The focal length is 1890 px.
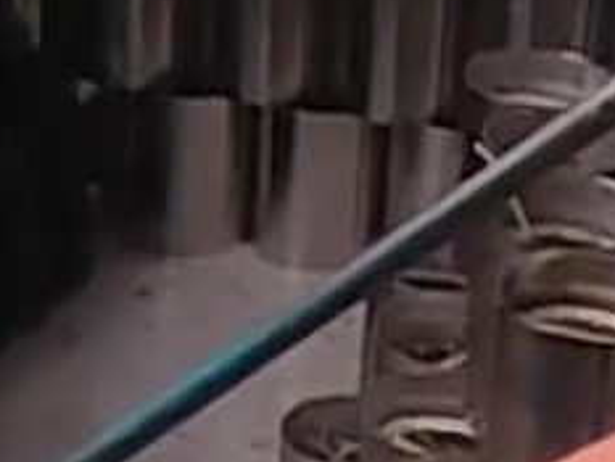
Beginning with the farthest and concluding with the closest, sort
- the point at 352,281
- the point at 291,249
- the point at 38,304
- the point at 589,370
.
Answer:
the point at 291,249
the point at 38,304
the point at 589,370
the point at 352,281

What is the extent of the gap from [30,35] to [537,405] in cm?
98.0

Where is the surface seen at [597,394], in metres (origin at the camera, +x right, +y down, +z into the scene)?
(0.143, 0.081, 0.926)

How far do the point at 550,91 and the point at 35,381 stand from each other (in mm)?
595

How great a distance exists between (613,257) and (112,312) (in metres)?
0.820

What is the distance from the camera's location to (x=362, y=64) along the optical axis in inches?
68.54

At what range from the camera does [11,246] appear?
5.590ft

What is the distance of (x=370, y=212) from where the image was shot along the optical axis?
6.000 feet

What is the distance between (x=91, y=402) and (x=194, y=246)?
11.22 inches

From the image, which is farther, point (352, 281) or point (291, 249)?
point (291, 249)

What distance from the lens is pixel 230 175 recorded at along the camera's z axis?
183.6 cm

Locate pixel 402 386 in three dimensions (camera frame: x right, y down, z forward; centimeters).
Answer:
(5.6, 9.2, 111.4)

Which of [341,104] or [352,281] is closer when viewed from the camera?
[352,281]

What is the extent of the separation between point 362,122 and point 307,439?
507mm

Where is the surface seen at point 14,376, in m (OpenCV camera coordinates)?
(-0.247, 0.123, 1.609)

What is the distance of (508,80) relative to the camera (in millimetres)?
1213

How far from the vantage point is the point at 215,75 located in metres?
1.775

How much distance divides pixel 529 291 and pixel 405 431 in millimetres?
151

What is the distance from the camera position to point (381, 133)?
5.748 ft

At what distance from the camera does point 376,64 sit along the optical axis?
68.54 inches

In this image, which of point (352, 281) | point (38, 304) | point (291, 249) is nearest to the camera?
point (352, 281)

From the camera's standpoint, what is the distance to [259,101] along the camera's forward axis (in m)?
1.773
